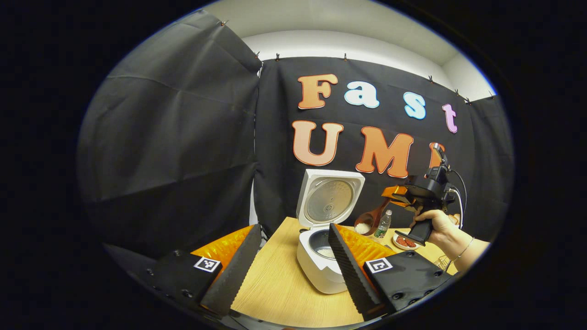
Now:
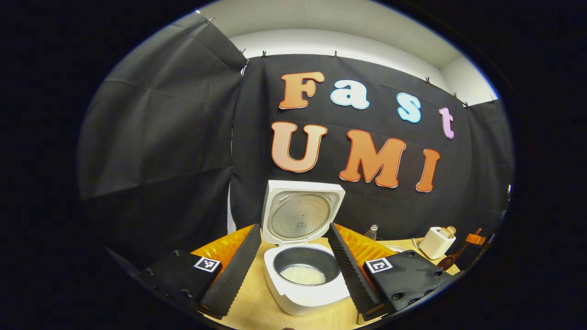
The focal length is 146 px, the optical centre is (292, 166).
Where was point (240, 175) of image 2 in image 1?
[263, 171]
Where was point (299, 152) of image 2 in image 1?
[319, 148]
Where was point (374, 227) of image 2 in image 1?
[389, 212]
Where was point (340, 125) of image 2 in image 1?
[354, 122]
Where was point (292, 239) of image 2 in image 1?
[321, 222]
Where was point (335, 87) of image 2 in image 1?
[348, 88]
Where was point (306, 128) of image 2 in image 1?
[324, 126]
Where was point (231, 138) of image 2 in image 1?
[253, 136]
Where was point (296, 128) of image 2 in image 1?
[316, 126]
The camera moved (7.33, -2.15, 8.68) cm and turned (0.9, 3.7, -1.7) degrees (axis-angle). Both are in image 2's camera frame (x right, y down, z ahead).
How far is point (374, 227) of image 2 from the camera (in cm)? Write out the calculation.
Match in image 1: (389, 212)
Lens distortion: too large to triangulate
Depth ≈ 48.0 cm
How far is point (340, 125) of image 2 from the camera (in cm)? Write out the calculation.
Match in image 1: (354, 122)
Lens distortion: too large to triangulate
Depth ≈ 72.6 cm
